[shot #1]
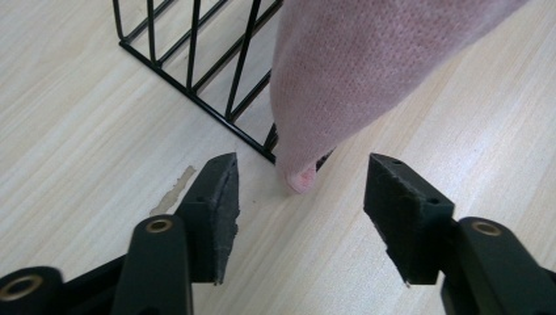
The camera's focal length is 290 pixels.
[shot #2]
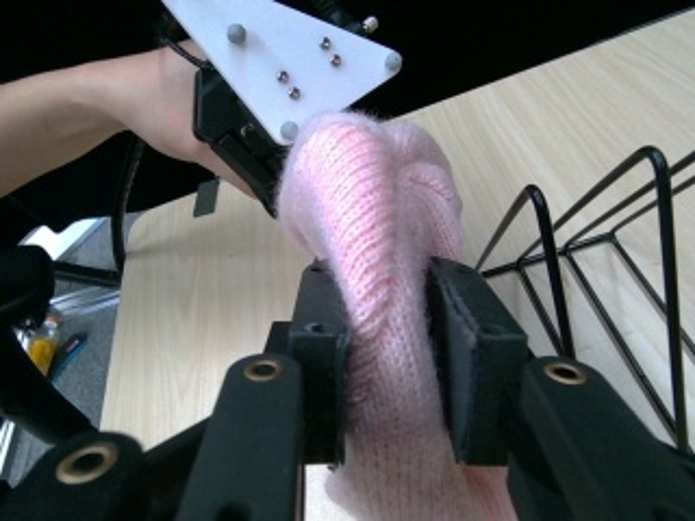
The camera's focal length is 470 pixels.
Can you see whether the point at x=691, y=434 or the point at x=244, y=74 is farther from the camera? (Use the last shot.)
The point at x=691, y=434
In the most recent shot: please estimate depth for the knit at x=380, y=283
91 mm
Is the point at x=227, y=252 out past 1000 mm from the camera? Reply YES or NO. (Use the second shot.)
NO
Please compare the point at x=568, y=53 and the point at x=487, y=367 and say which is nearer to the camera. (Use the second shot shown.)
The point at x=487, y=367
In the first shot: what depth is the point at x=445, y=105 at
195 mm
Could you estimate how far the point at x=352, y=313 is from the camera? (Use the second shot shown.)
91 mm
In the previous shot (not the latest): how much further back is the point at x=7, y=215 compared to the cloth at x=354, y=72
96 mm
